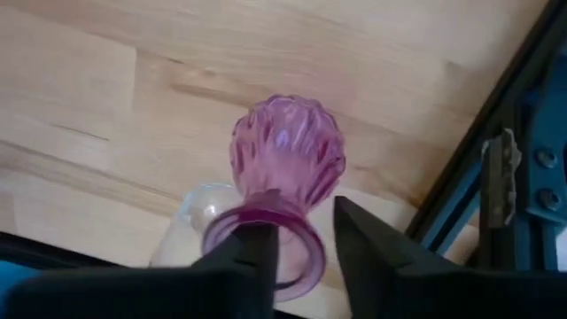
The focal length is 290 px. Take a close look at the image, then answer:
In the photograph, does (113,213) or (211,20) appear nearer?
(211,20)

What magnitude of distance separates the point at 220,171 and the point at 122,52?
96 millimetres

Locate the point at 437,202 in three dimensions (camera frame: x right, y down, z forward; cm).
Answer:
(10.4, 2.9, 19.4)

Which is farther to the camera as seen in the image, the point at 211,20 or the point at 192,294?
the point at 211,20

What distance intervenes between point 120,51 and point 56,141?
0.089 meters

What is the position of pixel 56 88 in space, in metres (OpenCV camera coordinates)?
(-0.149, -0.047, 0.188)

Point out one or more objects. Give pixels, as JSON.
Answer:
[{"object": "pink vase", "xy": [285, 164]}]

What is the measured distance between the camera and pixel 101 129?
0.653ft

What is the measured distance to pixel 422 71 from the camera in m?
0.165

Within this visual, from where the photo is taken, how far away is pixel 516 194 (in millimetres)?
124

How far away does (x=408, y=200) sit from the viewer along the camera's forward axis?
7.96 inches

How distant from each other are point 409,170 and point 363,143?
3.7cm

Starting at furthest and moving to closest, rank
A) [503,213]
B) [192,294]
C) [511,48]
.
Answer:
[511,48] → [503,213] → [192,294]

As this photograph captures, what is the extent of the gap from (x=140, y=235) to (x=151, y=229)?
0.51 inches

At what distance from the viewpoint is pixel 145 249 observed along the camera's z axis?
24.6 centimetres

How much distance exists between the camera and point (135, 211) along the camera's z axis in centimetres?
22.8

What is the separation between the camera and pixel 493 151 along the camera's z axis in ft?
0.475

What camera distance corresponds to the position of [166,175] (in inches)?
8.30
